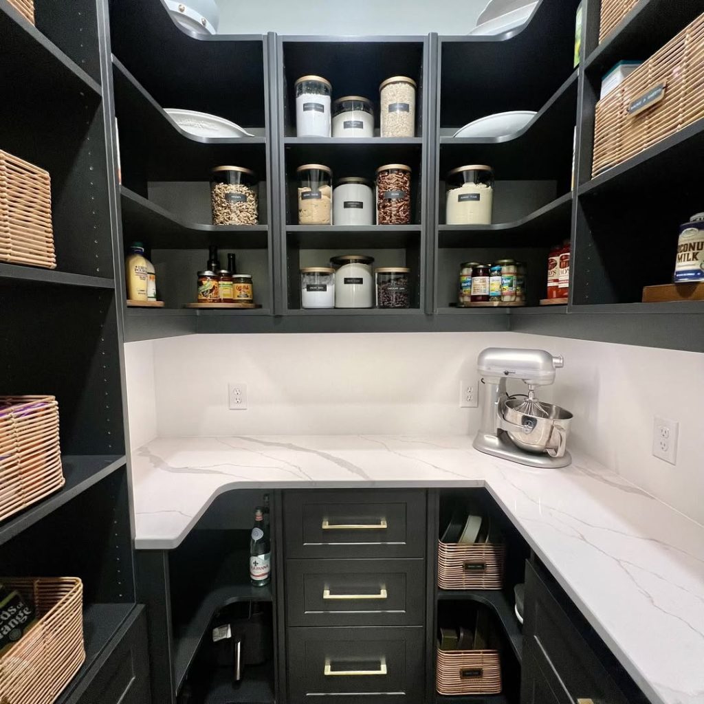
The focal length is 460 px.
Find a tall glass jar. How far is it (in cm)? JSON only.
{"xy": [313, 106], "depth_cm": 159.3}
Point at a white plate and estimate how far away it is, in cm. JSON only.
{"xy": [205, 124], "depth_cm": 160.7}
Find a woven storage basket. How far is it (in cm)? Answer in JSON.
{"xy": [470, 566], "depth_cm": 167.0}
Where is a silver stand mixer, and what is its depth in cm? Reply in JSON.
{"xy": [522, 412], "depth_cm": 167.7}
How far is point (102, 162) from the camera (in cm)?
110.9
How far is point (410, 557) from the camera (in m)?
1.620
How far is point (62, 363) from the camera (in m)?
1.162
